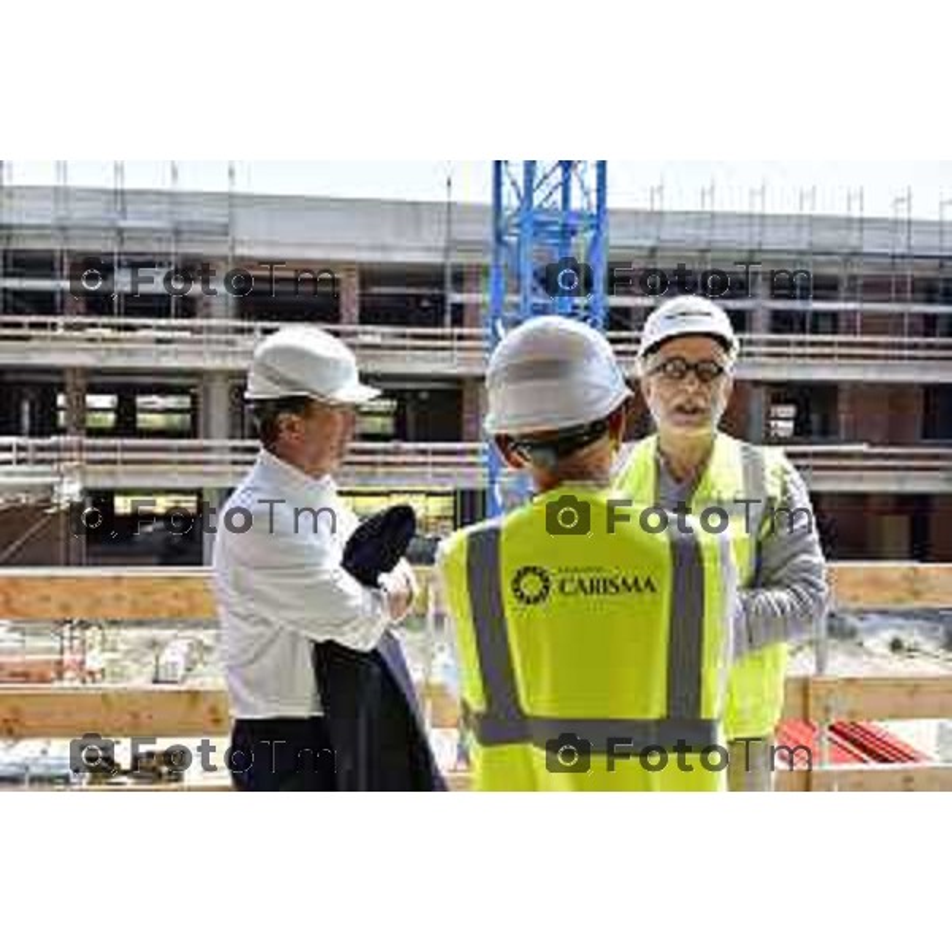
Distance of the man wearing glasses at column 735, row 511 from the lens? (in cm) Depth: 354.0 cm.
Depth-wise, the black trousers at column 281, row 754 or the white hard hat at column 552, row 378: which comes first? The white hard hat.
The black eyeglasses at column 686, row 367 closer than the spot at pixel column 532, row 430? No.
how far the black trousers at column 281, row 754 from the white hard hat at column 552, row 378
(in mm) Somewhere around 1035 mm.
